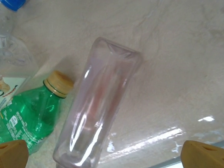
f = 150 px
Query: How far to go forward till I'm level with the green bottle located at (26, 120)?
Result: about 6.9 centimeters
Query: right of the claw: the green bottle located at (26, 120)?
Result: no
